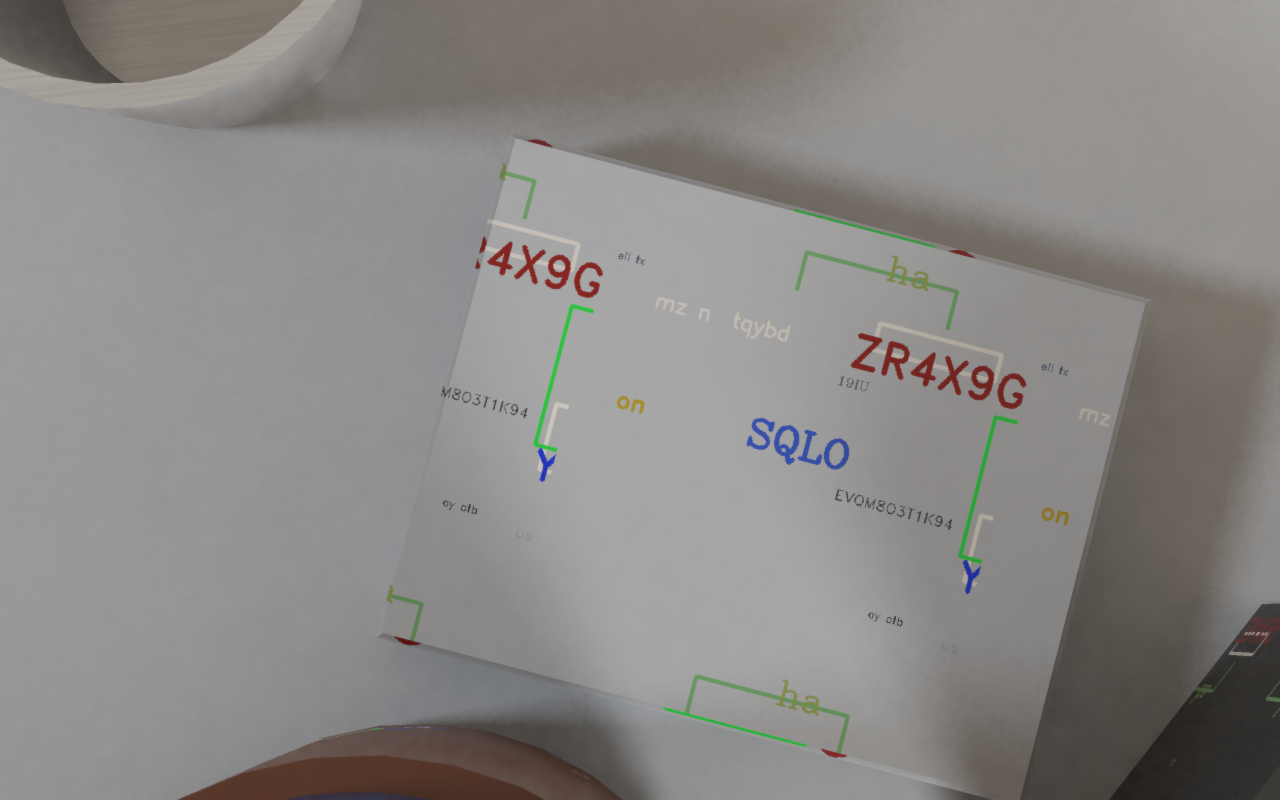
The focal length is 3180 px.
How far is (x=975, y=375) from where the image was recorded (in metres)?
0.429

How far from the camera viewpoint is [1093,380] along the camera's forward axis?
16.88 inches

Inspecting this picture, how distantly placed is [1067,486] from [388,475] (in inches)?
3.84

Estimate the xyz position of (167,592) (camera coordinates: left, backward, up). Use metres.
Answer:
(0.067, -0.454, -0.027)

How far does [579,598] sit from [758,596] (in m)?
0.024

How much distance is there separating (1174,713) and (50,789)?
160mm

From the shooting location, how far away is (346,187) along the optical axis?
45.8 centimetres

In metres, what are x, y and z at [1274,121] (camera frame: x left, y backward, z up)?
(-0.092, -0.460, 0.040)

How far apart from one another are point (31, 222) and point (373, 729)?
90 mm

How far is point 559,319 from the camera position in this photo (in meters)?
0.429

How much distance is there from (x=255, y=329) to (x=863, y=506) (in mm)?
93

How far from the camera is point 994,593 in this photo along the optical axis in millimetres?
427

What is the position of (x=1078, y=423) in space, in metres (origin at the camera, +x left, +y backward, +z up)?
(-0.059, -0.428, -0.003)

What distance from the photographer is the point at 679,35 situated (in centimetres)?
46.0

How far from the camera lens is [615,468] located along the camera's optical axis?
427mm

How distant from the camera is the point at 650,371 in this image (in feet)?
1.405

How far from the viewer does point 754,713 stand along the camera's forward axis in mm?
425

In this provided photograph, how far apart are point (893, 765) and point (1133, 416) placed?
0.221 feet
